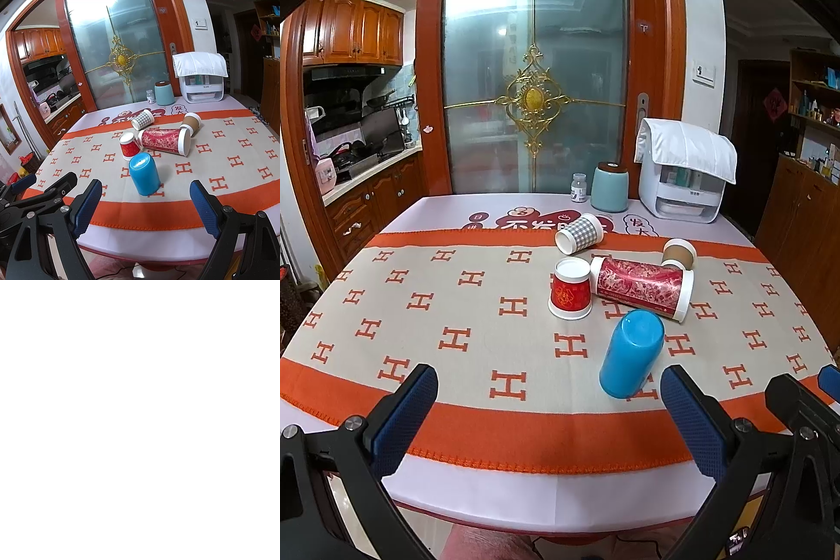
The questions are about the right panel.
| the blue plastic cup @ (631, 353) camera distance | 264 mm. |
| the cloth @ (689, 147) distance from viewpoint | 605 mm. |
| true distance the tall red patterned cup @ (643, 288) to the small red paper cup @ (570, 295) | 114 mm. |
